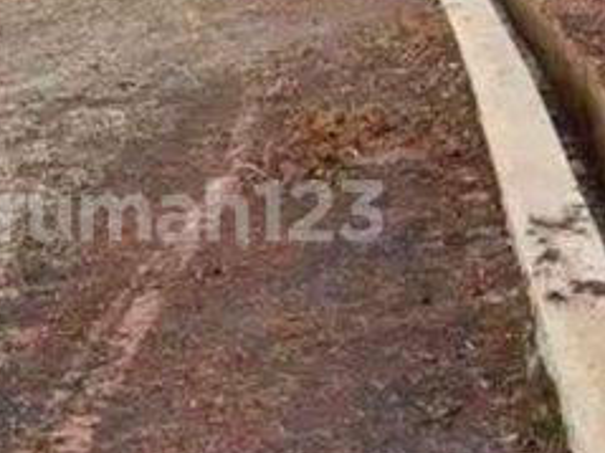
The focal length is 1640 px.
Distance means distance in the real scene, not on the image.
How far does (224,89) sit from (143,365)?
267 centimetres

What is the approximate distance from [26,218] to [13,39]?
3311 mm

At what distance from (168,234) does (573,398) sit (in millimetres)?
1872

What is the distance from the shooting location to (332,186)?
4938 millimetres

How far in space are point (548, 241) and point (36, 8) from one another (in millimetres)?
5678

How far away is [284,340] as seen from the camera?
387 cm

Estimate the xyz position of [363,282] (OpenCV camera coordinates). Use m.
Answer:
(0.15, 0.14, 4.17)

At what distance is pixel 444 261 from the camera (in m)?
4.24

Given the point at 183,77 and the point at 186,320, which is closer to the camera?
the point at 186,320

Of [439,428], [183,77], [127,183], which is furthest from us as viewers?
[183,77]

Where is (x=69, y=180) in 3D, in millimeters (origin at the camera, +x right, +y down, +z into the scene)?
(-754, -148, 5275)

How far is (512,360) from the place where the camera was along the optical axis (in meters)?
3.59

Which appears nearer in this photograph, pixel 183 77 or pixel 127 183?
pixel 127 183

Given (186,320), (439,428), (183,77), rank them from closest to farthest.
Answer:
(439,428), (186,320), (183,77)

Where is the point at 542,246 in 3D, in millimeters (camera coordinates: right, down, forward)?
(555, 47, 3882)

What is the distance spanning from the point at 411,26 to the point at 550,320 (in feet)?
12.1

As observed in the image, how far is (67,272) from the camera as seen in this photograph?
4464 millimetres

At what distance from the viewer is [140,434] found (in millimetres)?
3414

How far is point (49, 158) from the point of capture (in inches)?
219

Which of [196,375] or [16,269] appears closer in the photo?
[196,375]

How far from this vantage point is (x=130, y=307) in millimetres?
4155

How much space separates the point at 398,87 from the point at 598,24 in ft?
2.40
